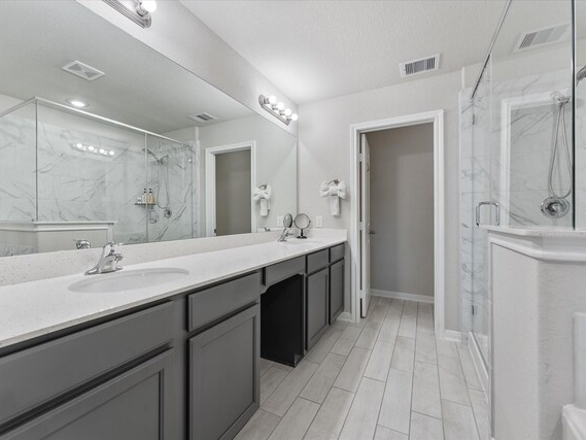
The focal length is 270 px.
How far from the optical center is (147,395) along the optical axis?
841 millimetres

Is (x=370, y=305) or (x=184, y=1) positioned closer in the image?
(x=184, y=1)

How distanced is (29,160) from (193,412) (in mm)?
1157

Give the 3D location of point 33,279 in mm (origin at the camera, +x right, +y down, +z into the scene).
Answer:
(-1015, 233, 1017)

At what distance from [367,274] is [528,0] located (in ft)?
7.98

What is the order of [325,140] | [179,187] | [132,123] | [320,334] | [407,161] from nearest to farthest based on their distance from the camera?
[132,123] < [179,187] < [320,334] < [325,140] < [407,161]

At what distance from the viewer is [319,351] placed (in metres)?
2.18

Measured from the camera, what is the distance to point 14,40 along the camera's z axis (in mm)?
995

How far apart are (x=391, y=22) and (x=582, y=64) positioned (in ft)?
3.50

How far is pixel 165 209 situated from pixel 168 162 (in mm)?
286

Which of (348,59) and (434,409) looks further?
(348,59)

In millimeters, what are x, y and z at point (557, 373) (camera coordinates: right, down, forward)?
(818, 476, 865)

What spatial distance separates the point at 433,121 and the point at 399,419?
7.76ft

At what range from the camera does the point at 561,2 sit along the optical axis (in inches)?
50.5

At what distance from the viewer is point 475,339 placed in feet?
6.96

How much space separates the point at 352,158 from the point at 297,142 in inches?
26.6

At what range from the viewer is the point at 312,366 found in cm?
196

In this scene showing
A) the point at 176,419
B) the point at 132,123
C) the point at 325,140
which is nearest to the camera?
the point at 176,419

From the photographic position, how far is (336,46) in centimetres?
209

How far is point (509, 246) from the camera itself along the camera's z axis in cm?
111

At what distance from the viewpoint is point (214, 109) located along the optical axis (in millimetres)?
1917

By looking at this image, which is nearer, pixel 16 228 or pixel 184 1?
pixel 16 228

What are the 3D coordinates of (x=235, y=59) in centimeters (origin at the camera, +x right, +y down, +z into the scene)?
(-46, -127, 211)
